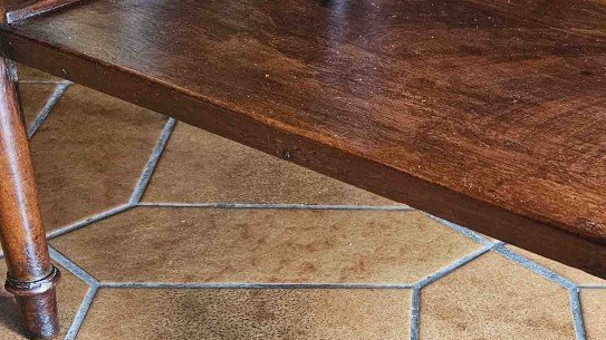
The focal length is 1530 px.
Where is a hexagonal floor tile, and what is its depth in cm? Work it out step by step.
Pixel: (266, 245)
Endpoints: (57, 242), (474, 245)
Span in pixels = √((474 − 57)² + (245 − 242)²) = 417 px
Physical span ≈ 30.2 cm
Depth = focal length × physical span / span in pixels = 1530 × 30.2 / 417 = 110.8 cm
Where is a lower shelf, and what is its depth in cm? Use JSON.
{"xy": [438, 75], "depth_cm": 86.3}
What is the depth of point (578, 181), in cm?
76.3
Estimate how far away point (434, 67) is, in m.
0.871
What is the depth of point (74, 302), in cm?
103.9
